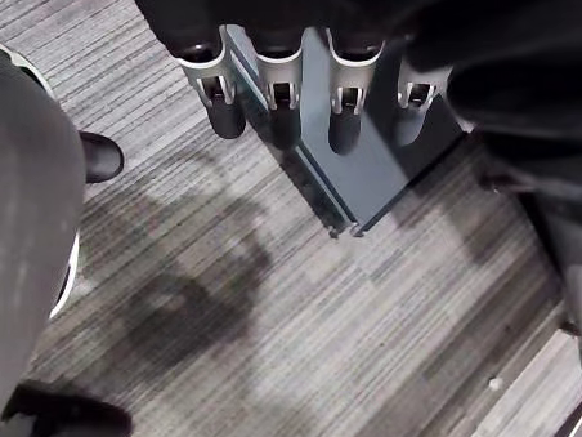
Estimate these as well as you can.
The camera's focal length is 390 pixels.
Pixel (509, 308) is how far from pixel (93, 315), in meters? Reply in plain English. Taking depth into account, pixel (93, 315) and pixel (509, 308) are 0.742 metres apart.
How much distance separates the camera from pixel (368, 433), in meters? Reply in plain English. Seen from the camera, pixel (368, 433) lies at a depth of 0.675 metres.
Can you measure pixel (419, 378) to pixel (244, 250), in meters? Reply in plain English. Measured point to point, pixel (419, 378) and pixel (244, 250) are 0.408 metres apart.
